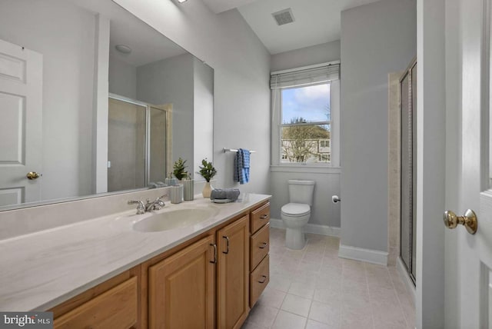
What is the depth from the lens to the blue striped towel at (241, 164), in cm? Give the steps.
Edge pixels: (243, 148), (240, 184)
Actual size across the line of sight ≈ 39.5 cm
Apparent size = √((243 - 240)² + (184 - 148)²) = 36 px
Focal length ≈ 210 px
Depth = focal length × actual size / apparent size = 210 × 39.5 / 36 = 230.4 cm
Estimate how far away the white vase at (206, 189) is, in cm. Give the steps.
Edge pixels: (208, 182), (205, 197)
Actual size across the line of sight ≈ 12.9 cm
Apparent size = √((208 - 205)² + (197 - 182)²) = 15 px
Depth = focal length × actual size / apparent size = 210 × 12.9 / 15 = 180.6 cm
